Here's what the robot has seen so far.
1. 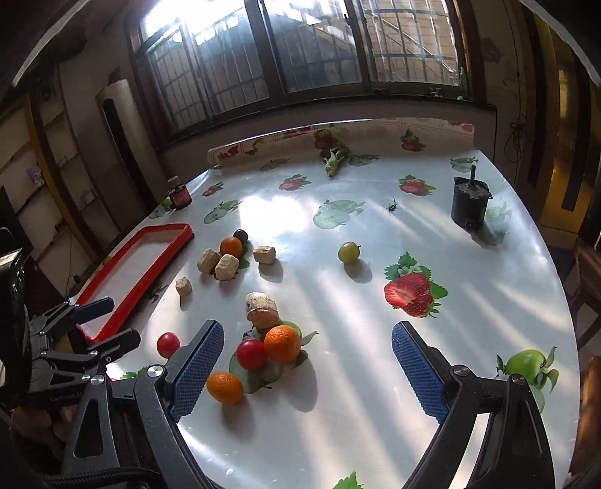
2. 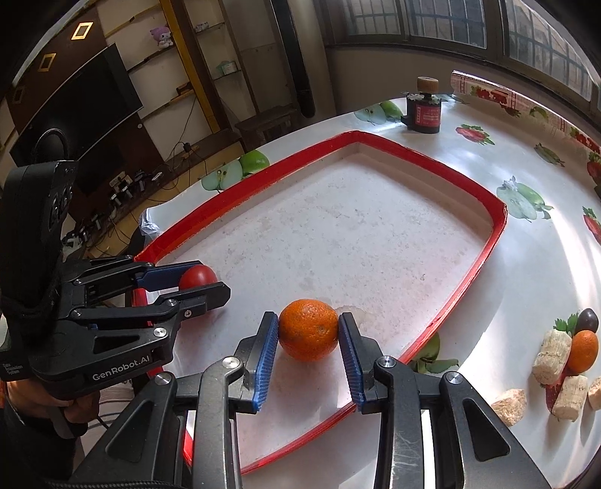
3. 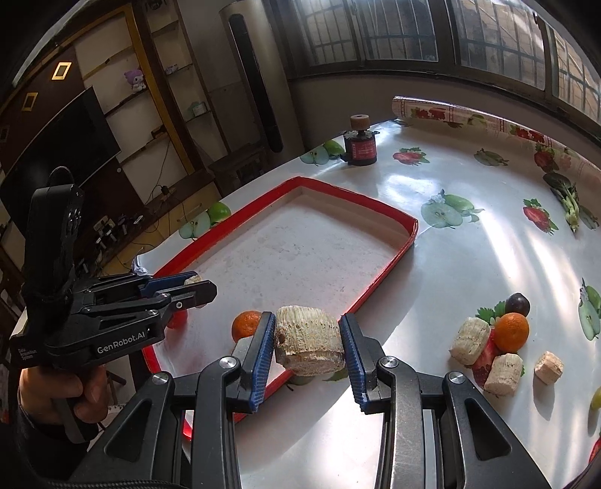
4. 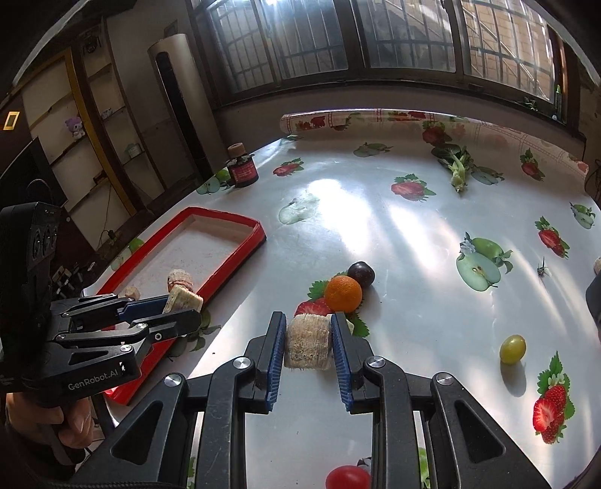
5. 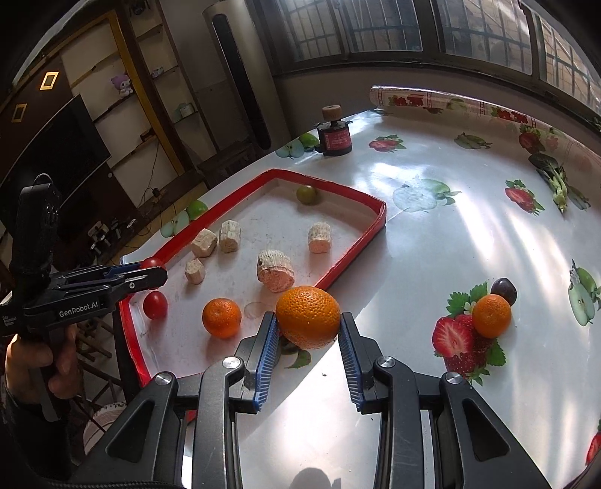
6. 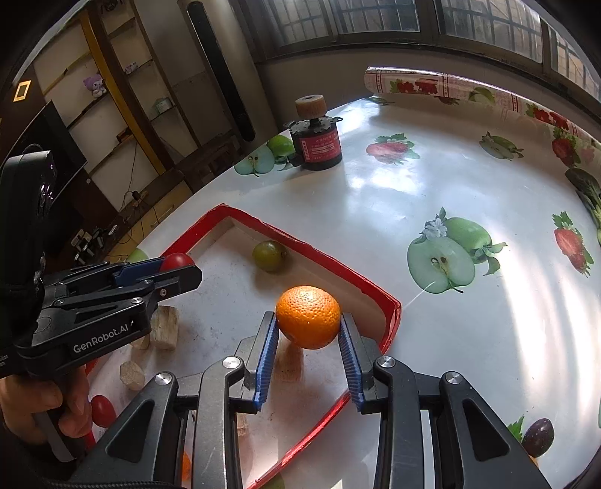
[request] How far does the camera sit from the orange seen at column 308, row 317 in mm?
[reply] ~101mm
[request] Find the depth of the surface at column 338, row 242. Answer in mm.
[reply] ~201mm
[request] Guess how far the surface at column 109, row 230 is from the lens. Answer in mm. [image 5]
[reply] ~1429mm
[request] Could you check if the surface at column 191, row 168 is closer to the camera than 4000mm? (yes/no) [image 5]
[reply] yes
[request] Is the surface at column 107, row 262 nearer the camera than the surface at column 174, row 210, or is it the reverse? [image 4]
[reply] the surface at column 174, row 210
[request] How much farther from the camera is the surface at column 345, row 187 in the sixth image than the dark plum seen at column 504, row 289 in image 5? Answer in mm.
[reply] 102mm
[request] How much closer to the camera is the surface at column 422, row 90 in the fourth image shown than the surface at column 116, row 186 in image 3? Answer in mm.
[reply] 541mm
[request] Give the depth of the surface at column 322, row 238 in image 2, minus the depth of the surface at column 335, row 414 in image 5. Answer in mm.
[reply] 51mm
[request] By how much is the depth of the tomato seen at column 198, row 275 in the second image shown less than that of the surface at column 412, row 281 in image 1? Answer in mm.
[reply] 96mm
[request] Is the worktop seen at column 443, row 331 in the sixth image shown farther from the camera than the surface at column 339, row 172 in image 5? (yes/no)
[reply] no
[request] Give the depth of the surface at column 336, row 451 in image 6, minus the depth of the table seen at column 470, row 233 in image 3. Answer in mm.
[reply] -129mm
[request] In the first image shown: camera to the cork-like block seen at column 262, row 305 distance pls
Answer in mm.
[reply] ~235mm
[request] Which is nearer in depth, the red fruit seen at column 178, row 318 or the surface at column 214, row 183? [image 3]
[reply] the red fruit seen at column 178, row 318
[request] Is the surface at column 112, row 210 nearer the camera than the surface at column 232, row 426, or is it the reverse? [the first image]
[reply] the surface at column 232, row 426
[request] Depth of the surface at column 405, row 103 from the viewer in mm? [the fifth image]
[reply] ~411mm
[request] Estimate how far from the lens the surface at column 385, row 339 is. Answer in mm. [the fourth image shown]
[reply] ~190mm
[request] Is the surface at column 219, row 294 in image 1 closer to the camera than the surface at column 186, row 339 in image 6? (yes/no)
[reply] no
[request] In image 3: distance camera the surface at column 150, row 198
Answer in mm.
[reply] ~1703mm
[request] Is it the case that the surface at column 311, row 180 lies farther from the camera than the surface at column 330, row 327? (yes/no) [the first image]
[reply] yes
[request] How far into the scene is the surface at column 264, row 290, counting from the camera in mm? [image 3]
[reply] ~240mm
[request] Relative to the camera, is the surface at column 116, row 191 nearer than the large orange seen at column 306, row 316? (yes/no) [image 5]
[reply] no
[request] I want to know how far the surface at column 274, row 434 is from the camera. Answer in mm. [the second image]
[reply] ~110mm
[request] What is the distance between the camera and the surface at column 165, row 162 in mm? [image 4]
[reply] ~1681mm
